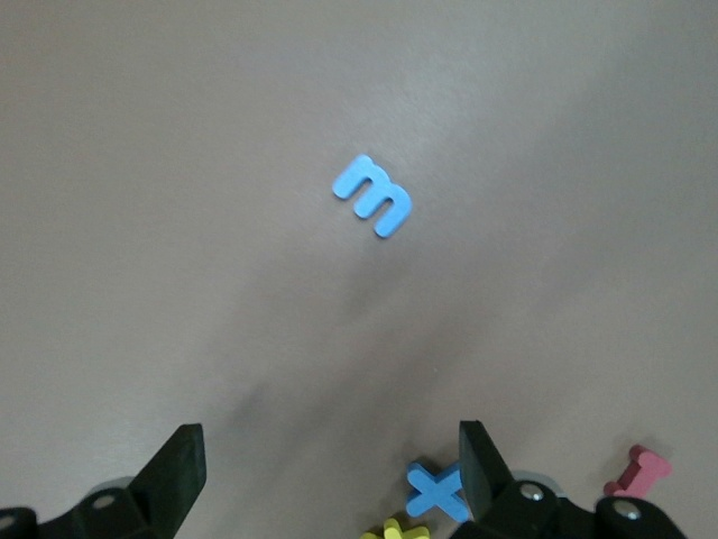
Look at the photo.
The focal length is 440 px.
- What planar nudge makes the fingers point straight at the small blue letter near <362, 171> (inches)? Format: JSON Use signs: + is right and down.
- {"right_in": 0.5, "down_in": -4.0}
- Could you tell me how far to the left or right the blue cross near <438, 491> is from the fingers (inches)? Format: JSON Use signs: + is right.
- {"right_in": 2.0}
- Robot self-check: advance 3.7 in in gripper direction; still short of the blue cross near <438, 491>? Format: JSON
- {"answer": false}
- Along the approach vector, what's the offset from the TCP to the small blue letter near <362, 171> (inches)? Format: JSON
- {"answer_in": 2.2}
